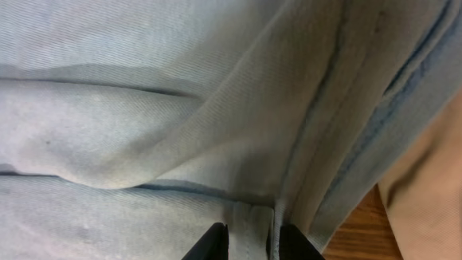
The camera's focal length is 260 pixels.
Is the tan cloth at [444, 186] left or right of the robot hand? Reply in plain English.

Measured against the claw, the tan cloth lies right.

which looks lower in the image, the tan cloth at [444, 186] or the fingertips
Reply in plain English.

In the image, the fingertips appear lower than the tan cloth at [444, 186].

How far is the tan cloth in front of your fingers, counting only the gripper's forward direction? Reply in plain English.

Along where the gripper points, the separation between its tips and the tan cloth is 6 mm.

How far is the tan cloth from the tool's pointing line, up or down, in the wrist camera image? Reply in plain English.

From the hand camera's perspective, the tan cloth is offset from the gripper centerline by 19 mm up.

